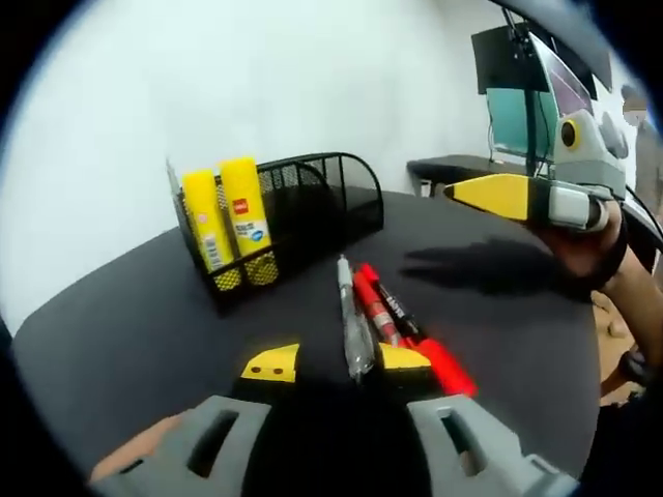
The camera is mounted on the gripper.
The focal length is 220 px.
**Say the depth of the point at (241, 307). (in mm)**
168 mm

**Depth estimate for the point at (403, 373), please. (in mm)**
76 mm

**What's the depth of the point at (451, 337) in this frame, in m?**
0.119 m

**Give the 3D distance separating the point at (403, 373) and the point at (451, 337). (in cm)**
6.4 cm

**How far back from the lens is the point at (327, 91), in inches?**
22.4 in

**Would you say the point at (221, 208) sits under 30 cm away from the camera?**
yes

